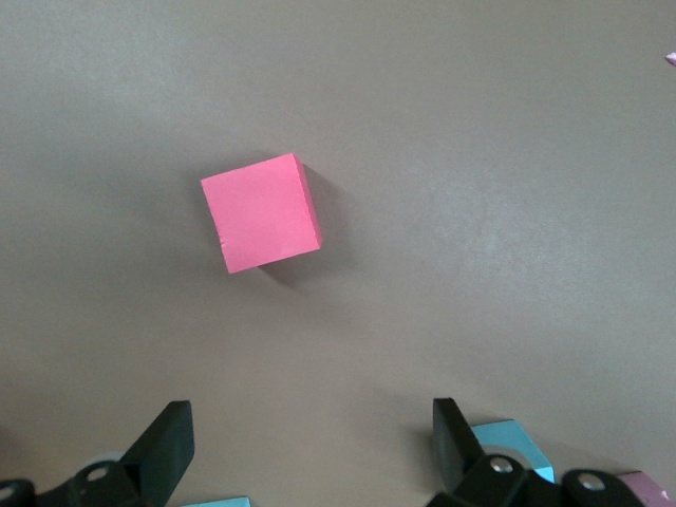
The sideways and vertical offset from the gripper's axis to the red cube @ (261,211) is 3.6 cm to the left and 7.6 cm up.
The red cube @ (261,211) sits 24.7 cm from the camera.
